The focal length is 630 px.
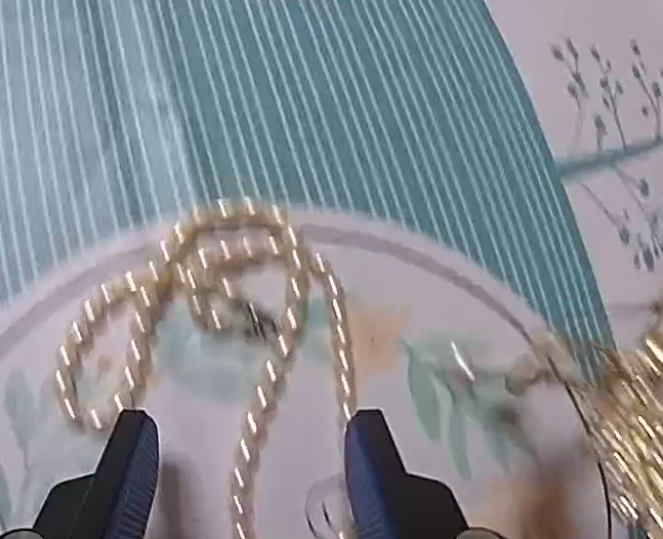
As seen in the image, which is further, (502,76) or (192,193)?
(502,76)

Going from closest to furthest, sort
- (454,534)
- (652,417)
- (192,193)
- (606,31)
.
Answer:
(454,534) < (652,417) < (192,193) < (606,31)

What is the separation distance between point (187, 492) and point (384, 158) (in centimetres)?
10.3

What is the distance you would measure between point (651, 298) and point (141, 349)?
159mm

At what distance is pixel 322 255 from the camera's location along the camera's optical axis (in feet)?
0.535

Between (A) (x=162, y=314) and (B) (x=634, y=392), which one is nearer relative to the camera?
(B) (x=634, y=392)

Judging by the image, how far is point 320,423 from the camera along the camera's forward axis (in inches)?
6.02

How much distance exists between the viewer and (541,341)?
0.175 metres

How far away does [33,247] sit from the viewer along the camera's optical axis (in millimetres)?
143

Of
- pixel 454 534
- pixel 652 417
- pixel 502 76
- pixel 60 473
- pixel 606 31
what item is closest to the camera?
pixel 454 534

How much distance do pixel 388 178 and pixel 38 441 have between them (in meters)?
0.114

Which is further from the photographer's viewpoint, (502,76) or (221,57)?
(502,76)

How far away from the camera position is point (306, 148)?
16.9cm

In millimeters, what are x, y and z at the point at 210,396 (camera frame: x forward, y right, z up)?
(147, -29, -30)

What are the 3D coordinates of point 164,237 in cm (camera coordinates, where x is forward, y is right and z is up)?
(15.3, -4.1, 0.8)

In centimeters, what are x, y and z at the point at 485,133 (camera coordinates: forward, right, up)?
(18.7, 4.8, 4.1)

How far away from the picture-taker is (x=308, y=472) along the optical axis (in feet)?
0.490

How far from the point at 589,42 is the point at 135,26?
0.528 ft

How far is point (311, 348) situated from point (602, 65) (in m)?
0.152

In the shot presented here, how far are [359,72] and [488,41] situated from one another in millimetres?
51

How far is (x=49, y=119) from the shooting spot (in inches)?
5.96

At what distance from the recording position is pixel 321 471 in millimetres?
150

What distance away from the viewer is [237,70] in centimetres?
16.9
